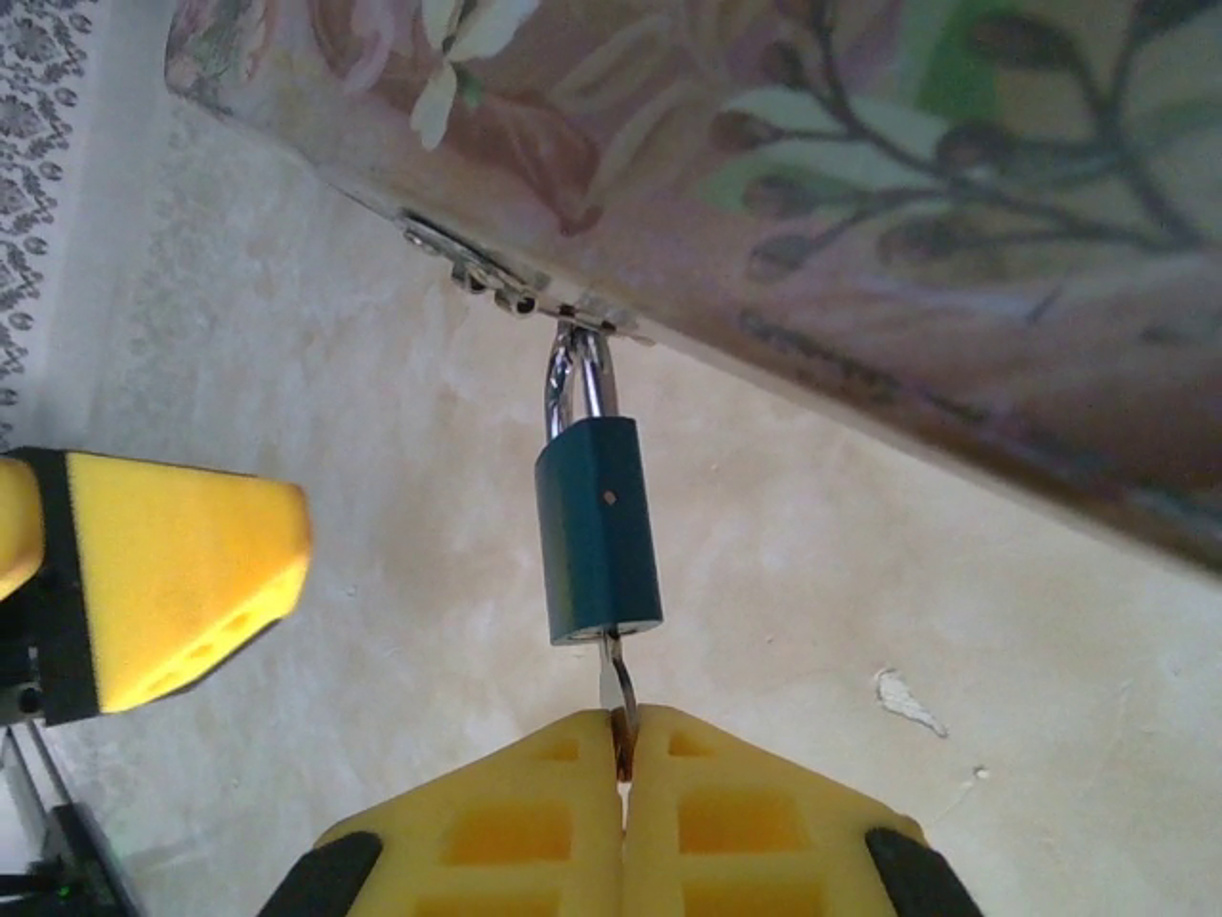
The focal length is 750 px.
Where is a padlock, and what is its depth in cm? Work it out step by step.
Position in the image: (600, 568)
Endpoints: (574, 326), (607, 634)
Apparent size = √((607 − 574)² + (634 − 326)²) = 310 px
Real size ≈ 3.8 cm
Distance = focal length × real size ÷ apparent size = 750 × 3.8 ÷ 310 = 9.2 cm
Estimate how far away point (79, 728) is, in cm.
44.8
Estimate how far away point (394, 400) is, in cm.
24.1
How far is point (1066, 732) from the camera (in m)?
0.10
